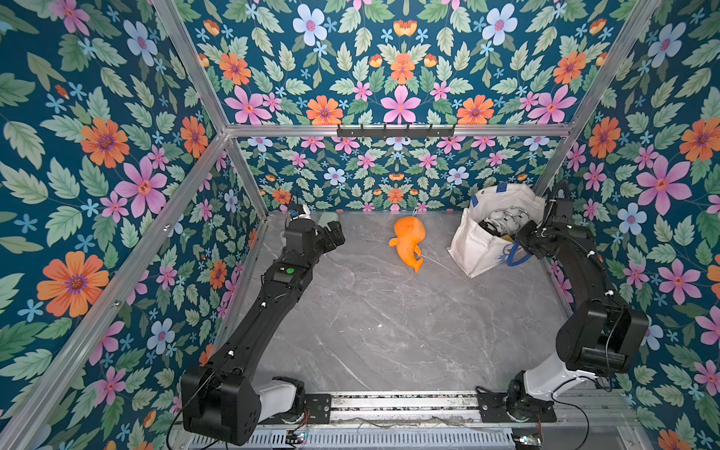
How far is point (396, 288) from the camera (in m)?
0.999
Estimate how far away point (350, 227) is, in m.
1.178
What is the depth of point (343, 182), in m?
1.148
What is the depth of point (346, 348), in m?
0.870
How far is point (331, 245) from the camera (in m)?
0.721
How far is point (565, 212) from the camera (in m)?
0.665
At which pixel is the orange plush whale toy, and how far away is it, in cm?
(410, 231), 105.4 cm
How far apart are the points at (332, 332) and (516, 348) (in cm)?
58.8
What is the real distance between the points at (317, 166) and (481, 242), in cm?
67.8
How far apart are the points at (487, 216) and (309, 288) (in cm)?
73.5
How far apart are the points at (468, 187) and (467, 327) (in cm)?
58.8
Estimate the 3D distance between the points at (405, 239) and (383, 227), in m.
0.157
